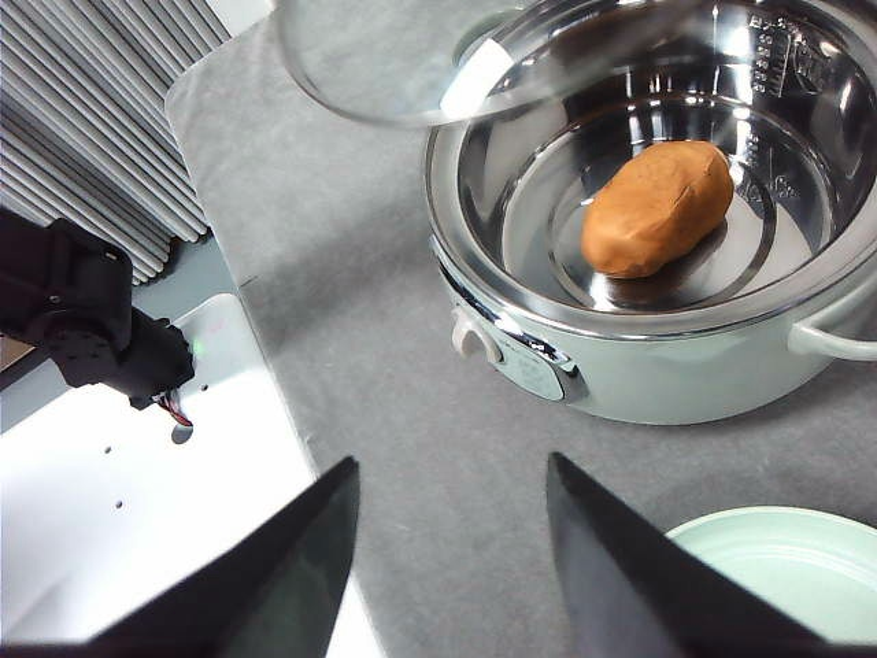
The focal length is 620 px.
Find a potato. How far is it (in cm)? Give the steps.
Location: (665, 199)
Edges: (592, 266), (719, 151)
Size in pixels = √((719 − 592)² + (266 − 151)²) = 171 px
Physical size ≈ 9.0 cm
Depth = focal length × physical size ÷ size in pixels = 620 × 9.0 ÷ 171 = 32.6 cm
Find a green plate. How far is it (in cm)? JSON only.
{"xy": [809, 561], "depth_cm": 31.6}
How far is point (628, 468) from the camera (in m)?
0.371
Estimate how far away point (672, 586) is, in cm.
7.8
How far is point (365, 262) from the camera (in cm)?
50.4
